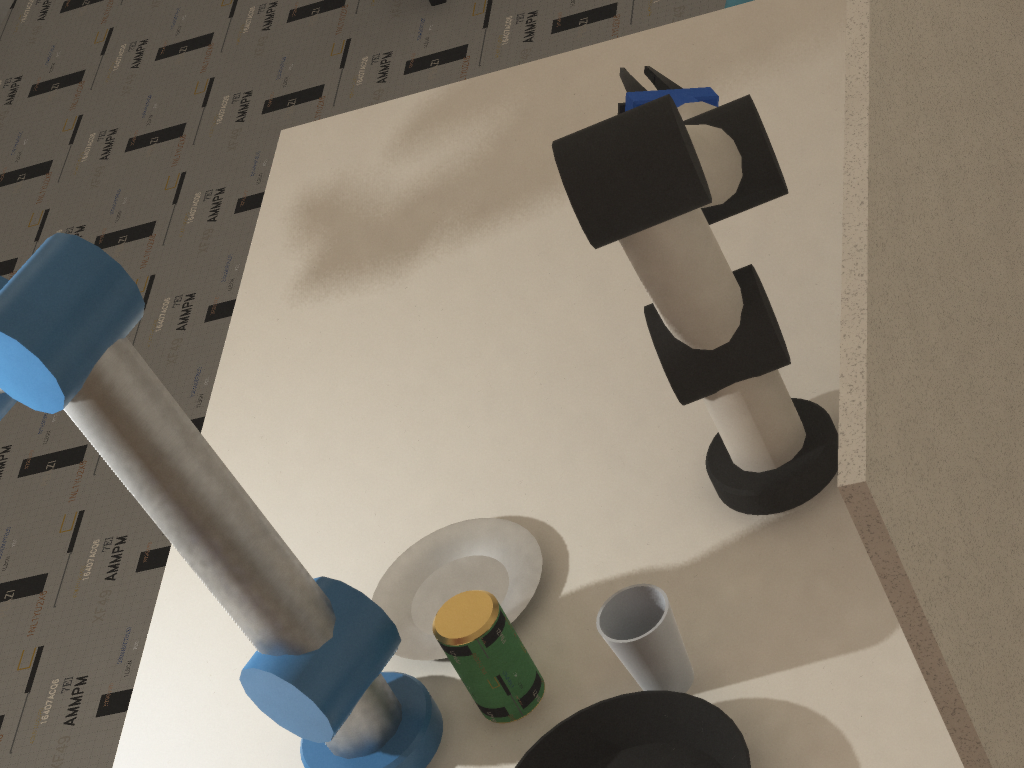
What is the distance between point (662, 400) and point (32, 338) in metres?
0.79

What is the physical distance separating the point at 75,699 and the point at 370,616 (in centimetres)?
186.2

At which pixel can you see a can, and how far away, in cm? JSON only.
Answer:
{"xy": [488, 656], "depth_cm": 247.7}

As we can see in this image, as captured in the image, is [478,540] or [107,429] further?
[478,540]

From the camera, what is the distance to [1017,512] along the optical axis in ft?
7.86

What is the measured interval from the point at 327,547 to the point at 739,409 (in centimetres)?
51.4

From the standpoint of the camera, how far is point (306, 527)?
9.395 feet

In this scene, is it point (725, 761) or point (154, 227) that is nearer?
point (725, 761)

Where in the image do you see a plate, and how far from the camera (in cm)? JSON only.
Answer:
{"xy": [455, 570], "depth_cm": 271.6}

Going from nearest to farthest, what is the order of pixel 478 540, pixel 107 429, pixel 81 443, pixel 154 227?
pixel 107 429 < pixel 478 540 < pixel 81 443 < pixel 154 227

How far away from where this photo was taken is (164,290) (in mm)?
4976

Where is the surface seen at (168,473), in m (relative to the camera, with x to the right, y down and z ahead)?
(-0.295, 0.077, 2.332)

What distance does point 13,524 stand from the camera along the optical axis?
4.63 meters

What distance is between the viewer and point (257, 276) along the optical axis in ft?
10.64

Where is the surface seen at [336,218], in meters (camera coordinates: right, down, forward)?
(-0.211, -0.199, 3.266)

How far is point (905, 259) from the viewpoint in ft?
7.10

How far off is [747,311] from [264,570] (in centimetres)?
49.8

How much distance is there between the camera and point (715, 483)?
261.7cm

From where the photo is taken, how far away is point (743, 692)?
8.038 ft
